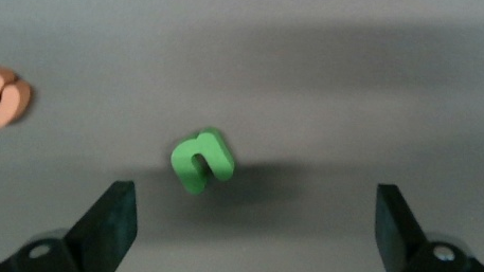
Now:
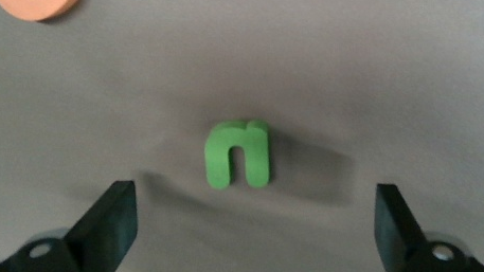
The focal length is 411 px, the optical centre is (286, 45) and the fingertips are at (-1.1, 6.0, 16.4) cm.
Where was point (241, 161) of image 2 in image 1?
[205, 165]
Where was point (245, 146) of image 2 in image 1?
[202, 152]
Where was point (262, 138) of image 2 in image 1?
[212, 140]
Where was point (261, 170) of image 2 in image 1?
[224, 167]
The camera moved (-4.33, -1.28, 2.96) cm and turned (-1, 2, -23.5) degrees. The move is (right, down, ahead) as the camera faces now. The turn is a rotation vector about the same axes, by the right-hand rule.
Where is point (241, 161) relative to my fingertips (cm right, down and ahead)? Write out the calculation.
Same point in image 1: (205, 165)
Lens distortion: small
With the camera's turn undone = (205, 165) rotated by (1, -2, 23.5) degrees = (151, 113)
Shift in x = 151 - 241 = -90 px
Pixels from centre = 151 - 286 = -135 px
Depth = (focal length * move right - pixels from centre * move ahead) / shift = (411 * (-4.33) - (-135) * 2.96) / (-90) = (-1779.63 - (-399.6)) / (-90) = -1380.03 / (-90) = 15.3 cm
Right of the camera = (x - centre x) * depth / focal length = (241 - 286) * 15.3 / 411 = -1.7 cm
Down from the camera = (y - centre y) * depth / focal length = (161 - 45) * 15.3 / 411 = 4.3 cm
From the fingertips = (right, down, depth) - fingertips = (-1.7, 4.3, 15.3) - (-1.1, 6.0, 16.4) = (-0.6, -1.7, -1.1) cm
Would closing now pinch that exact spot? maybe
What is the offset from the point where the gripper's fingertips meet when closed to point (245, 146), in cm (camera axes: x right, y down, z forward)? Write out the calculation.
Same point in image 1: (202, 152)
Lens distortion: small
With the camera's turn undone = (202, 152) rotated by (1, -2, 23.5) degrees = (153, 100)
Shift in x = 153 - 245 = -92 px
Pixels from centre = 153 - 286 = -133 px
Depth = (focal length * move right - pixels from centre * move ahead) / shift = (411 * (-4.33) - (-133) * 2.96) / (-92) = (-1779.63 - (-393.68)) / (-92) = -1385.95 / (-92) = 15.1 cm
Right of the camera = (x - centre x) * depth / focal length = (245 - 286) * 15.1 / 411 = -1.5 cm
Down from the camera = (y - centre y) * depth / focal length = (146 - 45) * 15.1 / 411 = 3.7 cm
From the fingertips = (right, down, depth) - fingertips = (-1.5, 3.7, 15.1) - (-1.1, 6.0, 16.4) = (-0.4, -2.3, -1.3) cm
Would closing now pinch that exact spot? no
